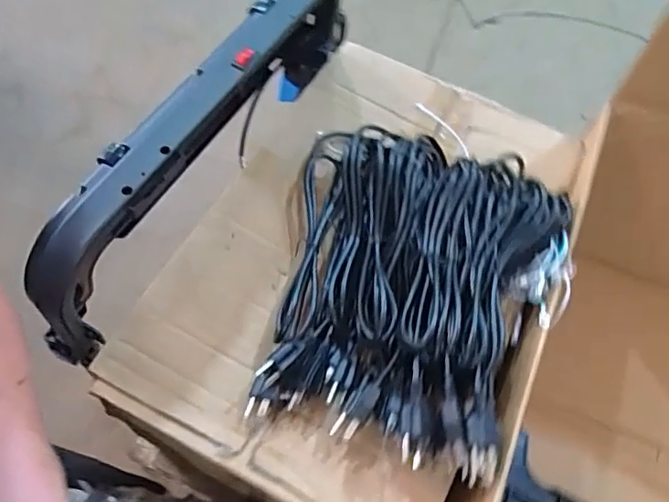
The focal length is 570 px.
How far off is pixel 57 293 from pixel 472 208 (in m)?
0.411

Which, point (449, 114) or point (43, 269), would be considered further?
point (449, 114)

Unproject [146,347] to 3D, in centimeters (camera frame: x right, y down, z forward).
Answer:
(-18.3, 9.4, 56.3)

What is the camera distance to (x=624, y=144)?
0.765 meters

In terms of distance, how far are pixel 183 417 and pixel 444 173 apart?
14.86 inches

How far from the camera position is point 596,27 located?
2.204m

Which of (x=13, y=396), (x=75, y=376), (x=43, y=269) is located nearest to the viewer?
(x=13, y=396)

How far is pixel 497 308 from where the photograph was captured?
0.557 meters

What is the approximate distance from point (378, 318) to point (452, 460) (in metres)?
0.148

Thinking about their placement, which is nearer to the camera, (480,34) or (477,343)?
(477,343)

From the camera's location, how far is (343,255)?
591 millimetres

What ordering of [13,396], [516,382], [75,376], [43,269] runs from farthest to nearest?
[75,376] → [516,382] → [43,269] → [13,396]

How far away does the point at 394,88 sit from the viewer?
768 millimetres

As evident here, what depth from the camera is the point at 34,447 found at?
410 millimetres

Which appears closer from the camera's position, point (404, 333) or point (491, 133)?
point (404, 333)

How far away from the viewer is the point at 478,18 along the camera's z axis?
2.238 metres

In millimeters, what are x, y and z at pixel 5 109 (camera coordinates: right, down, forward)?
(-1161, -501, 2050)

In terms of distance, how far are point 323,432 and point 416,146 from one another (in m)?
0.339

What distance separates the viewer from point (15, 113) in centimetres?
205.4

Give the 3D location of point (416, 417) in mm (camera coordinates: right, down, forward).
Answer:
(69, 139, 478)

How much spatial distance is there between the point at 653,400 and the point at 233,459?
2.079ft

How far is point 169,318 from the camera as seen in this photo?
580 millimetres

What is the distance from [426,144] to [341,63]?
0.198 meters
